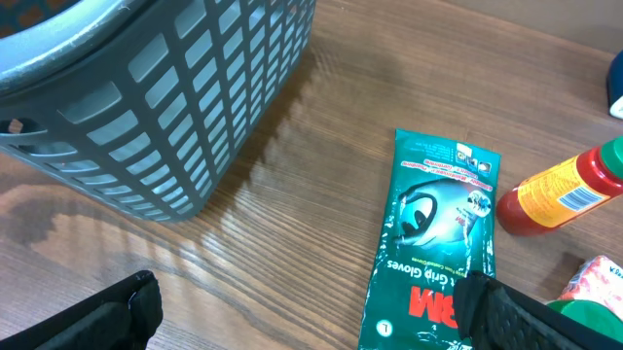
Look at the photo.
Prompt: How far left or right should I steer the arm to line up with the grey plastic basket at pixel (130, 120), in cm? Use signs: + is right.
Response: -9.8

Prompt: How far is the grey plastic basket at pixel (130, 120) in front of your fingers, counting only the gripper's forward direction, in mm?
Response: 96

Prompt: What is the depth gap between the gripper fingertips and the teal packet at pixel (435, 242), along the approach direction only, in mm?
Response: 215

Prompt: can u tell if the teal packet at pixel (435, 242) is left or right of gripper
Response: right

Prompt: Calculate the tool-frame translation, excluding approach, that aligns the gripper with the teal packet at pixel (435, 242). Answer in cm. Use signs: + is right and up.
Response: 13.9, -15.2

